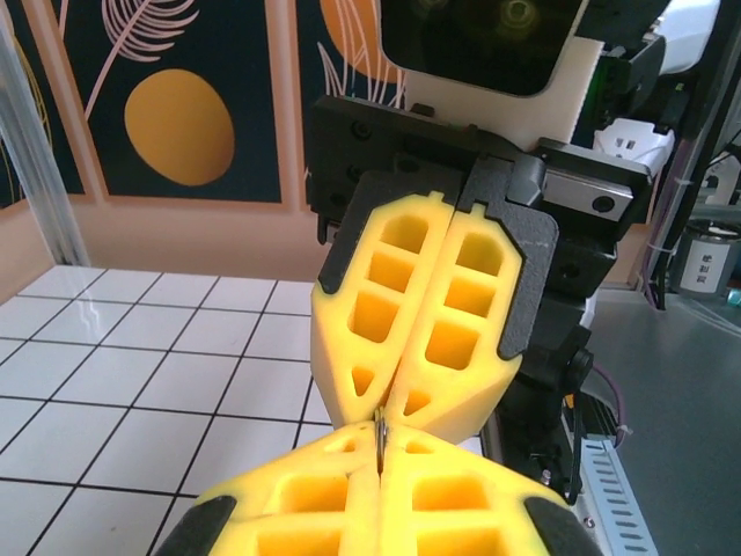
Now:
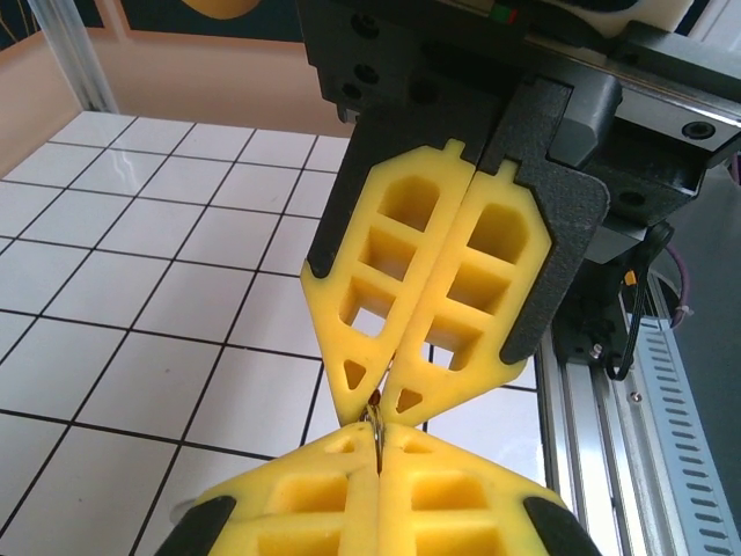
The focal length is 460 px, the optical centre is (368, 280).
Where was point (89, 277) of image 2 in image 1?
[41, 429]
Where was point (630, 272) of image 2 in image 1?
[568, 396]
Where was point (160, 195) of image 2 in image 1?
[123, 342]
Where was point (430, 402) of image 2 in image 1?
moved
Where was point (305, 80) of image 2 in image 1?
[267, 236]
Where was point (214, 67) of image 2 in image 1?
[184, 224]
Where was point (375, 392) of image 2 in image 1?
moved
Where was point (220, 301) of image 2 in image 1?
[176, 448]
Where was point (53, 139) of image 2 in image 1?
[22, 293]
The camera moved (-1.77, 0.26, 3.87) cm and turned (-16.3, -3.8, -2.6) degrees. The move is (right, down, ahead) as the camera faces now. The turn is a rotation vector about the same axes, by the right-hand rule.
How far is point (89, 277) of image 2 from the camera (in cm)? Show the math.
Match in image 1: (41, 429)
Lens distortion: small
Corrected for the turn = (41, 429) rotated by (16.3, 3.8, 2.6) degrees = (95, 277)
Parallax in x = 95 − 89 = 6 px, too small to triangulate
Depth ≈ 50.3 cm
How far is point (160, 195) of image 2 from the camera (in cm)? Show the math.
Match in image 1: (123, 342)
Lens distortion: small
Corrected for the turn = (123, 342) rotated by (16.3, 3.8, 2.6) degrees = (160, 200)
Parallax in y = 200 − 195 = 5 px, too small to triangulate
Depth ≈ 60.2 cm
